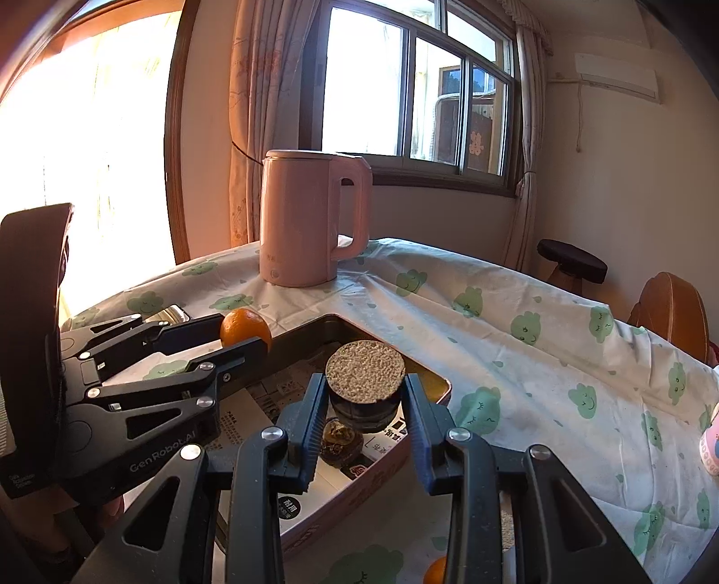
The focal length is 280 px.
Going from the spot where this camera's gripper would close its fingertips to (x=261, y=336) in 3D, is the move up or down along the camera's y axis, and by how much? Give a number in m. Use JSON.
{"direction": "up", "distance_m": 0.019}

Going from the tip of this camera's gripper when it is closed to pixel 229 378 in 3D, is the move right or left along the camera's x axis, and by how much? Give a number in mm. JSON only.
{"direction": "left", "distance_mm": 72}

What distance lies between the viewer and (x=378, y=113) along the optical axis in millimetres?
1165

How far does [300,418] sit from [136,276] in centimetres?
118.4

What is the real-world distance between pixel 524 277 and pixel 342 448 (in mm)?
356

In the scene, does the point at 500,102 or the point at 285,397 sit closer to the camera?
the point at 285,397

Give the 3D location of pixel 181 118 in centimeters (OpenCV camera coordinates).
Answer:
(-65.3, -69.0, 65.3)

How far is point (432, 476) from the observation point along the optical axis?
0.07 metres

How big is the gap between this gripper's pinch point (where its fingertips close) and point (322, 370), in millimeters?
151

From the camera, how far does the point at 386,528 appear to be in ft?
0.46

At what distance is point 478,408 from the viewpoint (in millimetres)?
234

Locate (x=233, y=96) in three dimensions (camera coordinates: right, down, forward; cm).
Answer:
(-45.4, -74.7, 67.1)

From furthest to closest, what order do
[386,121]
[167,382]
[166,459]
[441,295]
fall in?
[386,121], [441,295], [167,382], [166,459]

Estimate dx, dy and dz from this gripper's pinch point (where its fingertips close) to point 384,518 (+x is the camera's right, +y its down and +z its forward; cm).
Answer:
(1.4, 10.4, 1.7)

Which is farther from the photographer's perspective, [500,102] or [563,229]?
[563,229]

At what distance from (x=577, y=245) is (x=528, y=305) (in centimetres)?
221.4

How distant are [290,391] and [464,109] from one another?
1927mm

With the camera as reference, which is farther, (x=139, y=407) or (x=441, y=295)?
(x=441, y=295)

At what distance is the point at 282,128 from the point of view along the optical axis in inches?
33.18

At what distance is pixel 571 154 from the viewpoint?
153.4 cm

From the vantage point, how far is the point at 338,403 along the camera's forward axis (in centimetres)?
10.6

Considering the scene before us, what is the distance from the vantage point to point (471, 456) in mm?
65

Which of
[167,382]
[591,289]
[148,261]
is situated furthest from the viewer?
[591,289]

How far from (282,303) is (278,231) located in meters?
0.12

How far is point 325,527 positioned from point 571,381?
0.31 metres

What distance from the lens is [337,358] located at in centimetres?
11.6

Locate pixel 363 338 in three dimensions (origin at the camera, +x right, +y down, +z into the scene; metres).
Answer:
(0.001, 0.029, 0.270)
